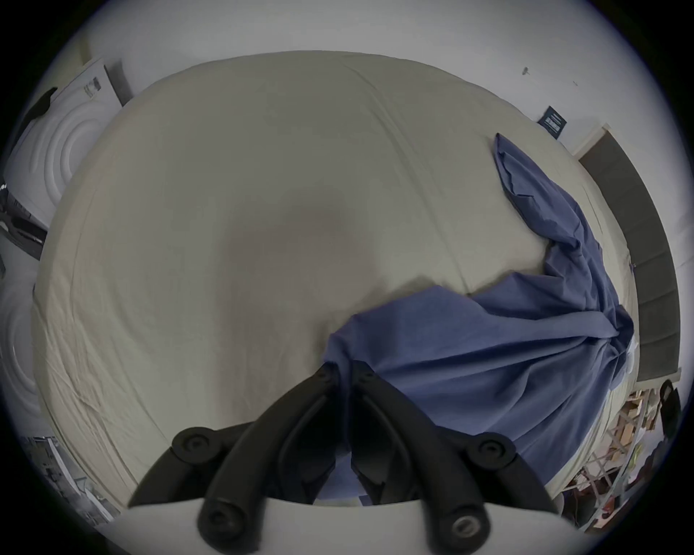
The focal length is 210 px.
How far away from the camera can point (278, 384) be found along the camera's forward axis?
0.119 meters

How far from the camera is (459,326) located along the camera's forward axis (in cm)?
13.3

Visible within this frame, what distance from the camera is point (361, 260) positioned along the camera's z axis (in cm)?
14.8

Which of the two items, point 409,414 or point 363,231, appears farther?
point 363,231

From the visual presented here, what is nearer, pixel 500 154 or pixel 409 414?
pixel 409 414

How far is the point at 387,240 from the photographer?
0.507 ft

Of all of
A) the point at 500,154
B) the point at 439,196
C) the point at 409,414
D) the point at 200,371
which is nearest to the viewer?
the point at 409,414

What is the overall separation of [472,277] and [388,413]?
0.139 meters

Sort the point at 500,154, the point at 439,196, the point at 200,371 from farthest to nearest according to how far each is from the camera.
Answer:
the point at 500,154 > the point at 439,196 > the point at 200,371

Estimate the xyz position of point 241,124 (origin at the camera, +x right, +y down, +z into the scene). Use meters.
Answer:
(-0.129, -0.187, 0.181)

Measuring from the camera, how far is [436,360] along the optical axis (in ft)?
0.425

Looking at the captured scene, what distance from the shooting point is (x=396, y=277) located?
0.147m

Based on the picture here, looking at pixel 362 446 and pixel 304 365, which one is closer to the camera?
pixel 362 446

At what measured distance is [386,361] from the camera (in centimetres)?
12.5

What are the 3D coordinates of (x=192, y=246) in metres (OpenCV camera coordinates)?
(-0.127, -0.026, 0.136)

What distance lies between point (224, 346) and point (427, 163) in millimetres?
251

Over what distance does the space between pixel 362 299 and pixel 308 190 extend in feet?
0.328

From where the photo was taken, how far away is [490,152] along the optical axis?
0.733 ft

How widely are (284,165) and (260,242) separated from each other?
0.081 m

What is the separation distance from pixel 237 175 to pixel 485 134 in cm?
38.2

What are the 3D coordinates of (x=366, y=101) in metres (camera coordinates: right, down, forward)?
(0.026, -0.248, 0.218)

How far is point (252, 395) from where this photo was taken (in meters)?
0.114

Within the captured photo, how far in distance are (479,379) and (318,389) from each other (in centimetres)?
13.3
